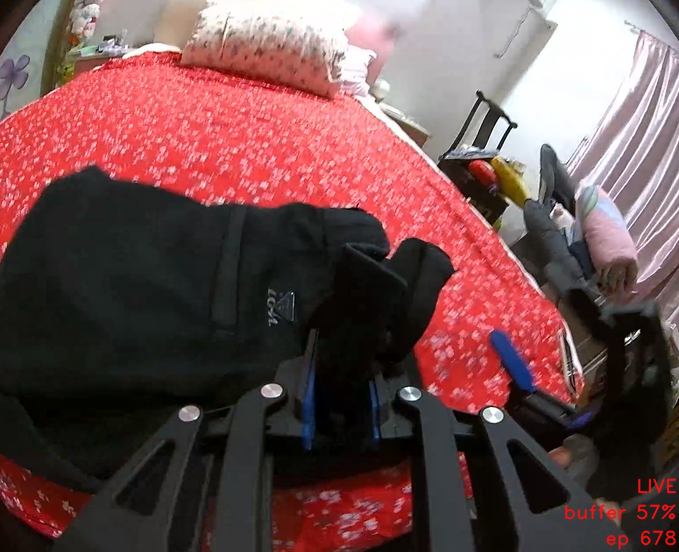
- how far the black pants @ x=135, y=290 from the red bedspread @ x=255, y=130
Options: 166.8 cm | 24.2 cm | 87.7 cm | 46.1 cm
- 46.1 cm
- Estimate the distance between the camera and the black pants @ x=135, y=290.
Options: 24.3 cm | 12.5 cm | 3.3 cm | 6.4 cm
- 12.5 cm
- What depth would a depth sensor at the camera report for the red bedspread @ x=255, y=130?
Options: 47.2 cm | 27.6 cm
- 47.2 cm
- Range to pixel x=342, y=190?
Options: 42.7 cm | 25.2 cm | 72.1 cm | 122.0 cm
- 42.7 cm
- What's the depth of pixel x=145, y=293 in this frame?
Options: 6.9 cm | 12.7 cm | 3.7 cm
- 12.7 cm
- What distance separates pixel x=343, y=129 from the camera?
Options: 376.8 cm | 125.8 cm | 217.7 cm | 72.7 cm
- 72.7 cm
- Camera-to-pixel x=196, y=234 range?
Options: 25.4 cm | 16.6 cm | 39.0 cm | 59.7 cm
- 16.6 cm
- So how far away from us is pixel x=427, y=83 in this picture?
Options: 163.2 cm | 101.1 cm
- 163.2 cm
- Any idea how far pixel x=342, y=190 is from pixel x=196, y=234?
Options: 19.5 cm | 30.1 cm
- 30.1 cm
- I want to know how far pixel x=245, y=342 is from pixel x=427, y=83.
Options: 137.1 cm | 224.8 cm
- 224.8 cm
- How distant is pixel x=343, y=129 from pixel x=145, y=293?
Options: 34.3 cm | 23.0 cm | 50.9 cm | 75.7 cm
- 75.7 cm
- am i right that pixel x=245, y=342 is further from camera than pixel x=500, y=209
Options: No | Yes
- No
